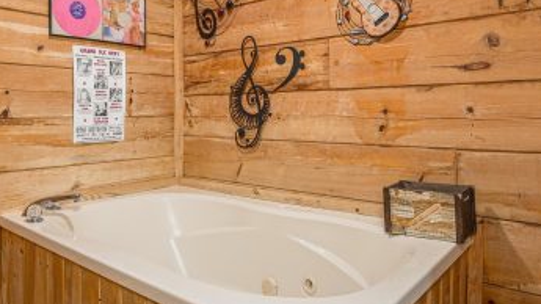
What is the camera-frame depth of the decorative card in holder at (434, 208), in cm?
160.3
